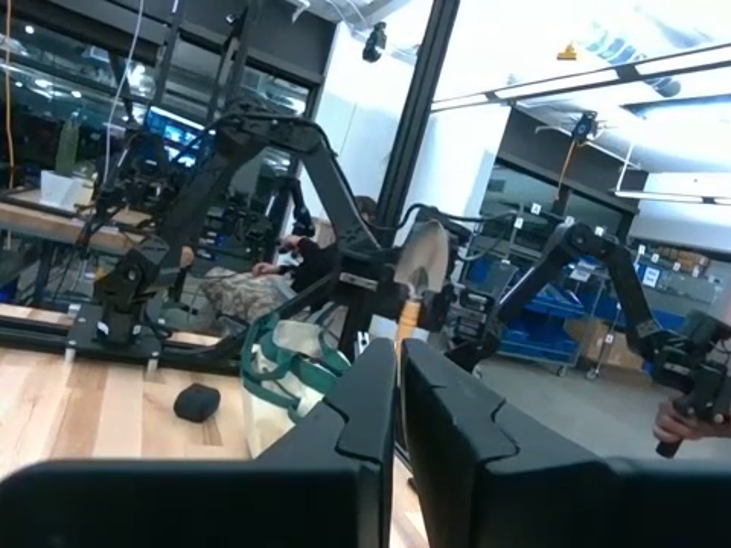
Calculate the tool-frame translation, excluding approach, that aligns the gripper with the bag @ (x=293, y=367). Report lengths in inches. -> left by 2.7 / down by 7.1
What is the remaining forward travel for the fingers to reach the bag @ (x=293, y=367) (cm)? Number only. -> 31.0
